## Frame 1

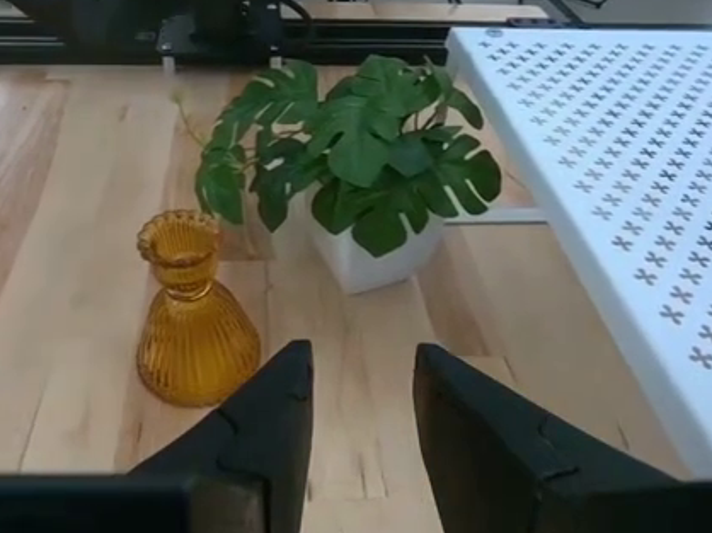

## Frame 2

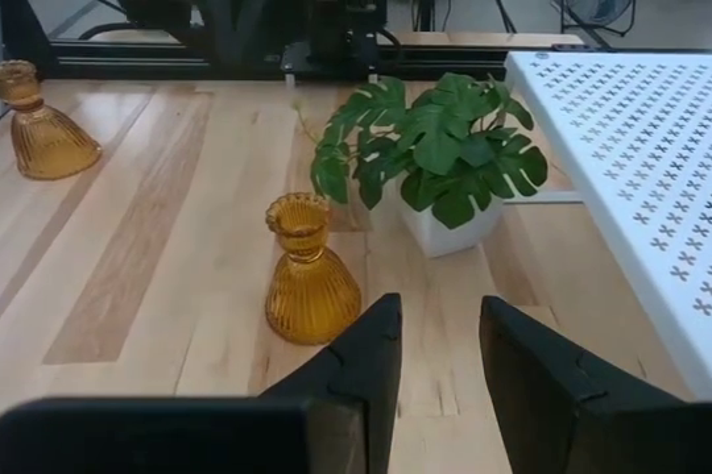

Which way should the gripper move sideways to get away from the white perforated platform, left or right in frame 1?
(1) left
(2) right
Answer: (1)
